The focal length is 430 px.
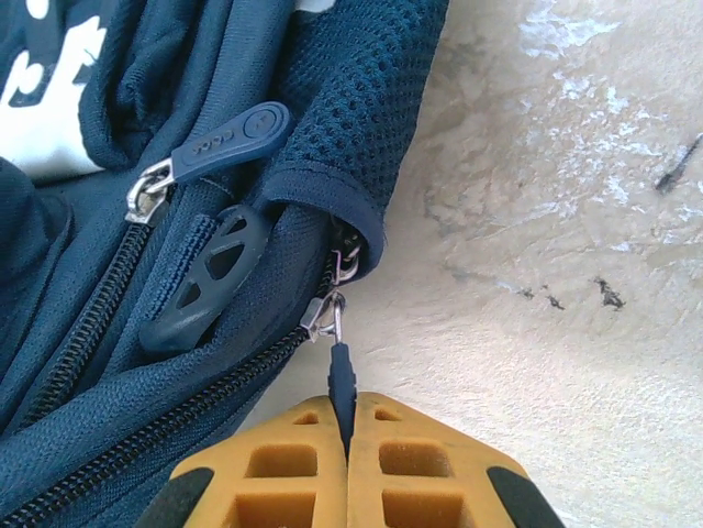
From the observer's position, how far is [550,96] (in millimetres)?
157

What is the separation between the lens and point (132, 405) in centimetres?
7.7

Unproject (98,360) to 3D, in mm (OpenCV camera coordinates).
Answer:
(-56, 22, 97)

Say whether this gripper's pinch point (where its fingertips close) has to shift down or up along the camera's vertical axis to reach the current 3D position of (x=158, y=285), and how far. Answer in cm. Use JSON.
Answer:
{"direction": "up", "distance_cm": 2.9}

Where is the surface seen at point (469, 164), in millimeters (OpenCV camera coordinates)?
(47, -37, 167)

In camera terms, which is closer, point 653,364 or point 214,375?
point 214,375

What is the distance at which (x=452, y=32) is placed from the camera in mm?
177

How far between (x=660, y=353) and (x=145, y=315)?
0.15 meters

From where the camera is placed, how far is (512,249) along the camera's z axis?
15.6cm

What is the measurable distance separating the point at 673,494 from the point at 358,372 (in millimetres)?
107

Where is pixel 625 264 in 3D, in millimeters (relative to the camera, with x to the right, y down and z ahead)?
(90, 1, 139)

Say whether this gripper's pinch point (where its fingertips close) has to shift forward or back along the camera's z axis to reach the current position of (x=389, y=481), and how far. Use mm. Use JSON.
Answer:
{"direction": "back", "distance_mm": 34}

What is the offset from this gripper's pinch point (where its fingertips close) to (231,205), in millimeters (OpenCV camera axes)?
(-28, -47, 7)

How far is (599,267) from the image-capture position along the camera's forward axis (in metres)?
0.14

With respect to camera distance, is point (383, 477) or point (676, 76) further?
point (676, 76)

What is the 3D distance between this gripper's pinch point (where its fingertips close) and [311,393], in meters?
0.10

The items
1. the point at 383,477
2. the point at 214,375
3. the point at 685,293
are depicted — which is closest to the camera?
the point at 383,477

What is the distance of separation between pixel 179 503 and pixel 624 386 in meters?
0.14

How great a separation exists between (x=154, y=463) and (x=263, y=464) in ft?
0.09

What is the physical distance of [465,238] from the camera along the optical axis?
0.538ft

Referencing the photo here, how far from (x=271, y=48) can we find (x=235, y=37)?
0.01m

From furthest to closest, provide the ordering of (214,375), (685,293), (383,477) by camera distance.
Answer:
(685,293), (214,375), (383,477)

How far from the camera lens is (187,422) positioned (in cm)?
8.4

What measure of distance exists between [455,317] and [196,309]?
0.344ft

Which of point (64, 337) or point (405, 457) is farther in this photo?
point (64, 337)

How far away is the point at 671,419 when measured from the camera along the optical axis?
0.13m

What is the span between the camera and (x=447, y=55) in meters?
0.18
